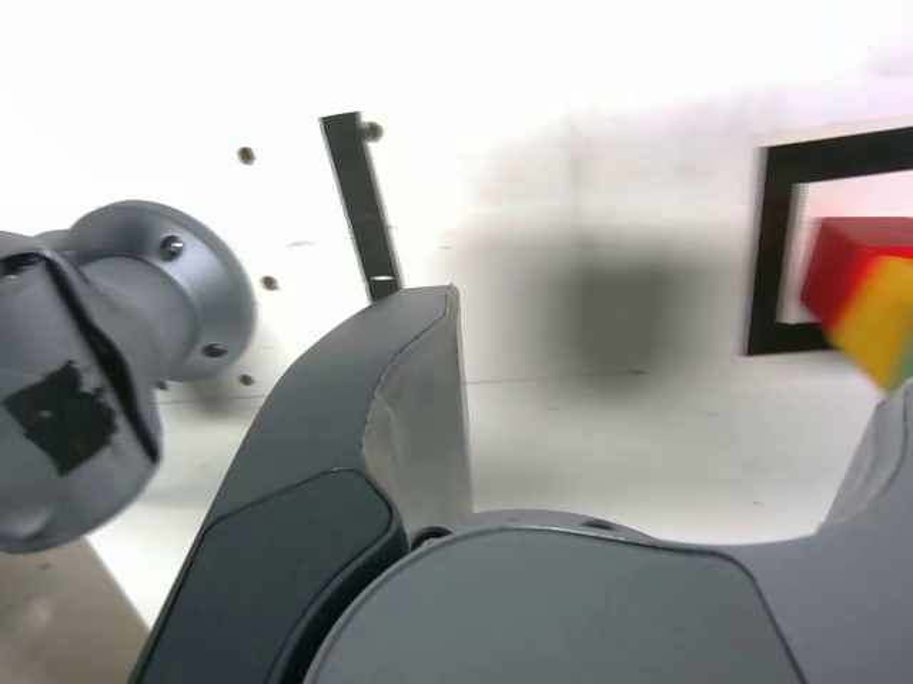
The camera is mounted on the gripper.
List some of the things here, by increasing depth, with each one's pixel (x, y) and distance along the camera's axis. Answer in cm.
- red yellow green block: [859, 281]; 22.1 cm
- black strip: [111, 361]; 23.5 cm
- black square frame: [785, 167]; 24.1 cm
- black strip: [361, 198]; 27.1 cm

